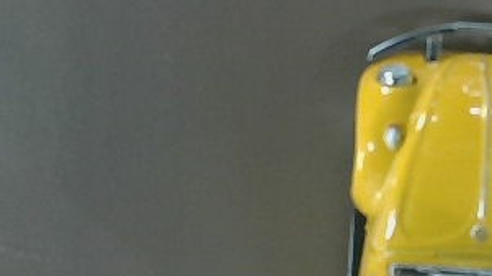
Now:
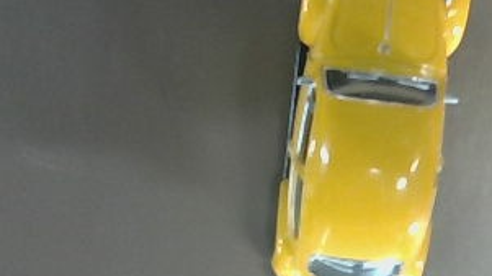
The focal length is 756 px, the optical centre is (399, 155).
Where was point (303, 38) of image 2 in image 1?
moved
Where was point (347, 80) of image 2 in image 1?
moved
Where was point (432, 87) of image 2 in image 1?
moved
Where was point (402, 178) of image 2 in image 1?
moved
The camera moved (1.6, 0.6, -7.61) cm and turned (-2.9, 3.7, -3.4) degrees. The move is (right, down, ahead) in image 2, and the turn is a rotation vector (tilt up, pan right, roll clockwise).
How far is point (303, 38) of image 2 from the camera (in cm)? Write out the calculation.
Same point in image 1: it moved, so can't triangulate
Estimated depth ≈ 22.3 cm
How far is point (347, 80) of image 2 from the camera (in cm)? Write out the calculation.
Same point in image 1: it moved, so can't triangulate
Estimated depth ≈ 19.7 cm
